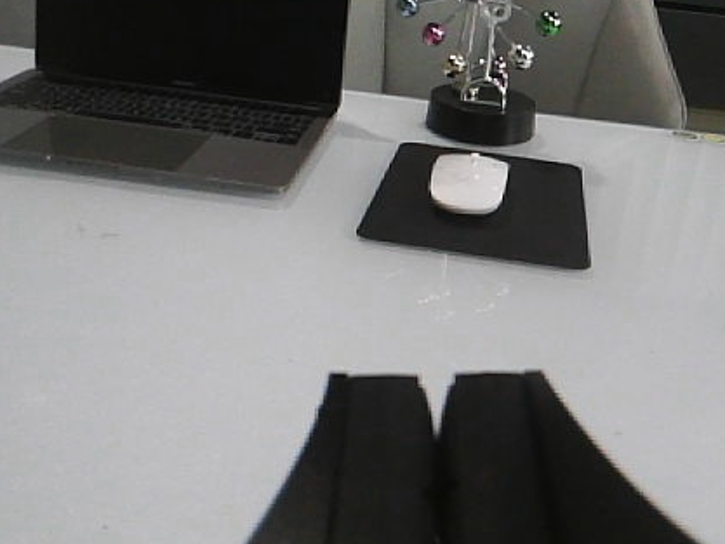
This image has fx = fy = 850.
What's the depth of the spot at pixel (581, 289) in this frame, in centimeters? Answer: 55.1
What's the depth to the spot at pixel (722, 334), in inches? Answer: 20.3
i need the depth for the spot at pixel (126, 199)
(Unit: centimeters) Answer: 62.4
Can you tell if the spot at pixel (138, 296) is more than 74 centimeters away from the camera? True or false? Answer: false
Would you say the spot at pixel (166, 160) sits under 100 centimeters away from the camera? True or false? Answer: true
